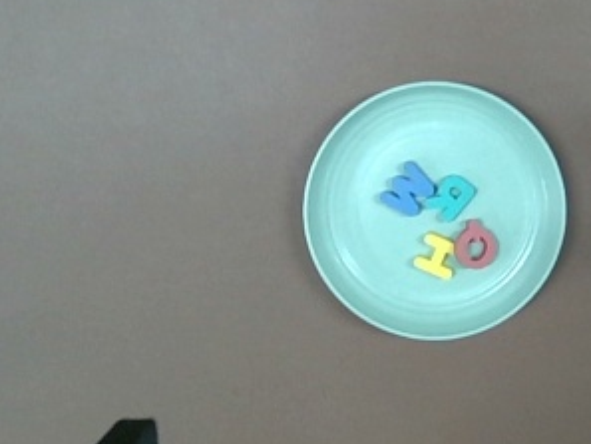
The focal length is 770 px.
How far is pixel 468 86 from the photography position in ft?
1.829

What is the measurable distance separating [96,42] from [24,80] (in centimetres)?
6.4

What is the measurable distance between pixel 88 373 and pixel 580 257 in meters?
0.411

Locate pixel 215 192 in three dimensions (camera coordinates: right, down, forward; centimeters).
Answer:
(-6.1, -2.4, 63.1)

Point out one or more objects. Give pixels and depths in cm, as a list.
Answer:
- green plate (361, 227): 61.2 cm

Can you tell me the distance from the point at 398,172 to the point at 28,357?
33.9 cm

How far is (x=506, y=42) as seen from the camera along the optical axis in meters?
0.572

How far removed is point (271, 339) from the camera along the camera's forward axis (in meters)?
0.647

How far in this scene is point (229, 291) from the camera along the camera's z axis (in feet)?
2.115

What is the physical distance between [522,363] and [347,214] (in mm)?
188

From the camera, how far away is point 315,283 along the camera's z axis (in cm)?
63.2

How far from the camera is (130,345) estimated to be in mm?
667

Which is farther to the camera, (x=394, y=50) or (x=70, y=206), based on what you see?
(x=70, y=206)

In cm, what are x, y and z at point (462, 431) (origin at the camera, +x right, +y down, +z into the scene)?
(13.8, 17.3, 63.5)

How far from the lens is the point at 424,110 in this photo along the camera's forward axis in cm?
58.3

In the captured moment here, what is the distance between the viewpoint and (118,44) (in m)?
0.623

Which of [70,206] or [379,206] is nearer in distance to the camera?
[379,206]
